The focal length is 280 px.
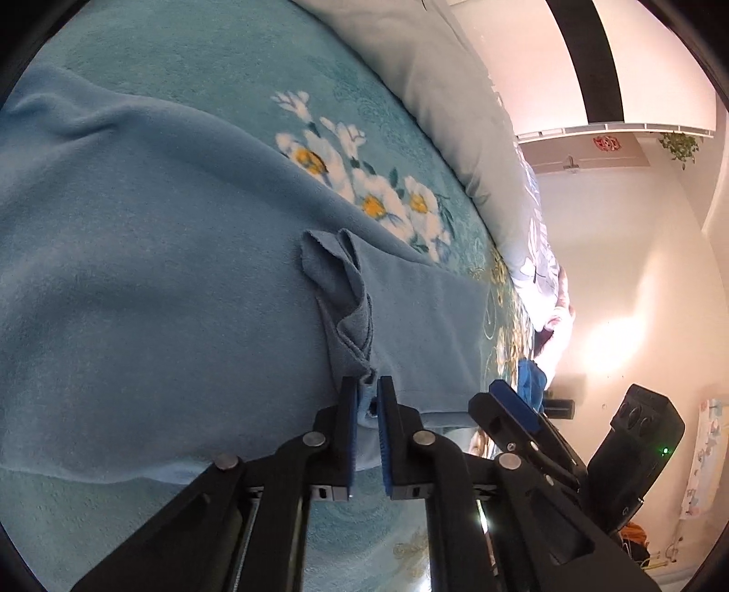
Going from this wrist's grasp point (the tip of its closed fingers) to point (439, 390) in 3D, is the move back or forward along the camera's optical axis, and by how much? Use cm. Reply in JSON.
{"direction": "forward", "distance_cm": 6.1}

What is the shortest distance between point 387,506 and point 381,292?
164 mm

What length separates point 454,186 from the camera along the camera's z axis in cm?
30.7

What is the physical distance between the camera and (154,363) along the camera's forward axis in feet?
0.26

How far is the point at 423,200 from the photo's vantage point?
0.24 meters

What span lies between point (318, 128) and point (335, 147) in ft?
0.06

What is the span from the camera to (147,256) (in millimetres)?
77

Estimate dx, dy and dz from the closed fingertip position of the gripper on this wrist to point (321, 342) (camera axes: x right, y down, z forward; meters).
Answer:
(-0.021, -0.020, 0.006)

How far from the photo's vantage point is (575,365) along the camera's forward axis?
1.50 meters

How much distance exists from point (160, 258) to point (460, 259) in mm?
289

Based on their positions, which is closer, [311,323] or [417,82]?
[311,323]

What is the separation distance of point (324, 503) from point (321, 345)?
0.10m

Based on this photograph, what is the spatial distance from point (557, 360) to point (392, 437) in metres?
0.97

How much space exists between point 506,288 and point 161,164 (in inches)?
21.39

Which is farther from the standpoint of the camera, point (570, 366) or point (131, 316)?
point (570, 366)

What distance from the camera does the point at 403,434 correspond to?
85 mm

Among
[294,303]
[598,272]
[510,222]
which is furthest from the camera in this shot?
[598,272]

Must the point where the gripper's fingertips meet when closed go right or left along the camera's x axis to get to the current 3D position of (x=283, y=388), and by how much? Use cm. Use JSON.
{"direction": "left", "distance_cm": 3.6}

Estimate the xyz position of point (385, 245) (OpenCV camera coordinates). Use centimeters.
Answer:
(1.3, -4.3, 17.7)

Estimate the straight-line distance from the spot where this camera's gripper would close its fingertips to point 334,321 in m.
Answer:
0.03

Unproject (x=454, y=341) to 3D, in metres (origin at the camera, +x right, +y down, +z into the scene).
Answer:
(0.072, 0.023, 0.214)

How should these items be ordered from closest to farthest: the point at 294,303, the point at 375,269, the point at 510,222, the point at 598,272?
the point at 294,303
the point at 375,269
the point at 510,222
the point at 598,272

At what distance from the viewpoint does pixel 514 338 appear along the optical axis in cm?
54.1

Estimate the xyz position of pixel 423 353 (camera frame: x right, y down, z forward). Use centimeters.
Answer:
(4.1, 2.8, 18.8)

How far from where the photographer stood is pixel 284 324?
0.12 m

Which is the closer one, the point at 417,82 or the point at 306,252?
the point at 306,252

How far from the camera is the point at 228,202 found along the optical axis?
104 mm
